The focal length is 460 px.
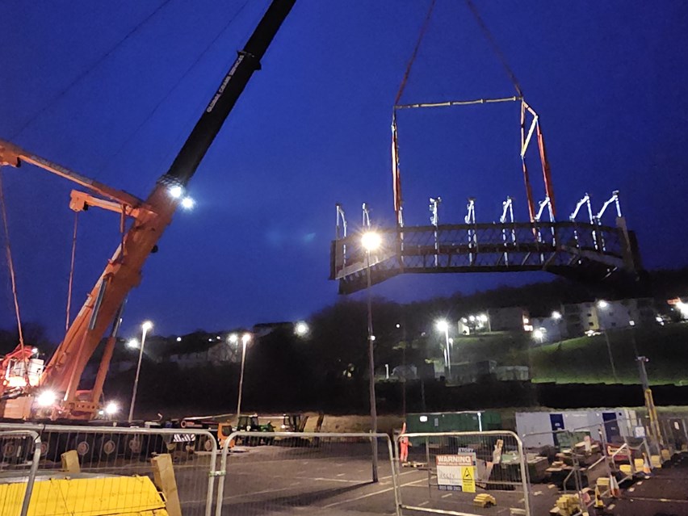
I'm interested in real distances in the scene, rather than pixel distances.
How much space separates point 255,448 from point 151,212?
1997cm

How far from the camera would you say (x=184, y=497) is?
11.7 m

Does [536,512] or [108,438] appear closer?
[536,512]

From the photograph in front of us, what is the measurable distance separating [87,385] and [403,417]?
5209 cm

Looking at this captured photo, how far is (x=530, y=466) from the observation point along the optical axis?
14.9 m

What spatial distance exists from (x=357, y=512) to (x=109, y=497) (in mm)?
6292

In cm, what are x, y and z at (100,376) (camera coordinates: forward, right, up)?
(1780, -943, -460)

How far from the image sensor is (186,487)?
13290 mm

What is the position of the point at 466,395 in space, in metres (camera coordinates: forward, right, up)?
(55.72, 14.73, -16.56)

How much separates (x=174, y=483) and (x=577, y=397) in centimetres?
5467

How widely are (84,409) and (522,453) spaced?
16.7 meters

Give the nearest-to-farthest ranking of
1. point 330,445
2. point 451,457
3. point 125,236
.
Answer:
point 451,457, point 125,236, point 330,445

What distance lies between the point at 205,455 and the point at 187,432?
1709cm

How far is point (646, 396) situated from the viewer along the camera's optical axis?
67.0ft

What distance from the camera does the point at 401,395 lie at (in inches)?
2298

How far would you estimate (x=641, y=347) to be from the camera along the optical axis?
237 feet

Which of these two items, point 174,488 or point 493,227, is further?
point 493,227

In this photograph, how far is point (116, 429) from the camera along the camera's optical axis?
5.08 meters

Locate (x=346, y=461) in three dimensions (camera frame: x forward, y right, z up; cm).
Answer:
(2364, 14, -1043)

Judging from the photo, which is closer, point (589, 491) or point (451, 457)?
point (451, 457)

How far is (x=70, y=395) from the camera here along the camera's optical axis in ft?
54.6

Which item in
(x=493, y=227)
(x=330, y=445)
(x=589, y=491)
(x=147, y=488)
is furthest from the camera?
(x=330, y=445)

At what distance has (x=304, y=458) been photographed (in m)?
25.3
